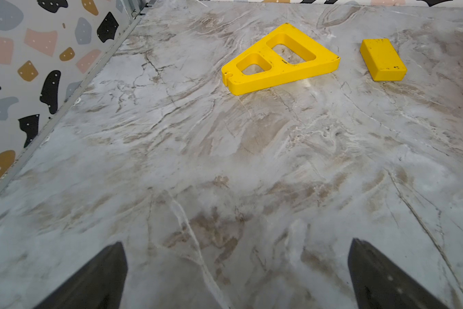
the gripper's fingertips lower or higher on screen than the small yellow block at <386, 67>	lower
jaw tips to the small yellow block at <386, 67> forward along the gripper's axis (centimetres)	18.7
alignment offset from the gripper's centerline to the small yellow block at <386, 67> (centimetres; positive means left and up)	-16.2, 2.6
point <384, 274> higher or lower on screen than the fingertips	lower
